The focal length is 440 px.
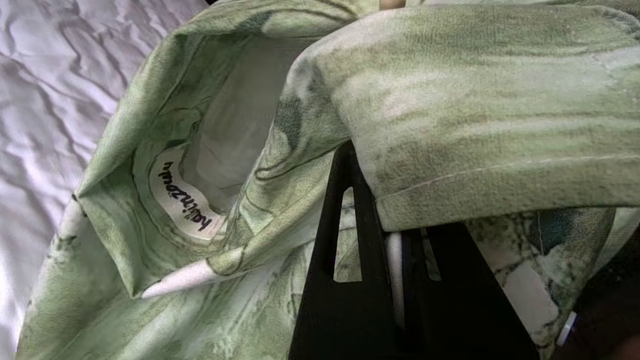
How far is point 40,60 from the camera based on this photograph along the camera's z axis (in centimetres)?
61.0

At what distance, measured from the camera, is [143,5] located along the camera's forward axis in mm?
878

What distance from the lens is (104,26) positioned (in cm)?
74.9

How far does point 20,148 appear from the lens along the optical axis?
49.3 cm

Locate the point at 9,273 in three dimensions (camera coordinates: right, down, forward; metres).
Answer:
(-0.272, 0.082, 0.393)

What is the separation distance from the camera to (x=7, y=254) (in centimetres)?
40.4

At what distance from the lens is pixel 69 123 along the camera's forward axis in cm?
55.5

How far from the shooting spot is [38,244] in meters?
0.42

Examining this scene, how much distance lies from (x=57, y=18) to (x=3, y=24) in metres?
0.09

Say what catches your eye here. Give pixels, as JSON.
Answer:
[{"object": "white label", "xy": [183, 198]}]

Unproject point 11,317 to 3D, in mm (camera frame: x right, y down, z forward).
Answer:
(-253, 113, 369)

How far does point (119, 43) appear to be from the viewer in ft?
2.42
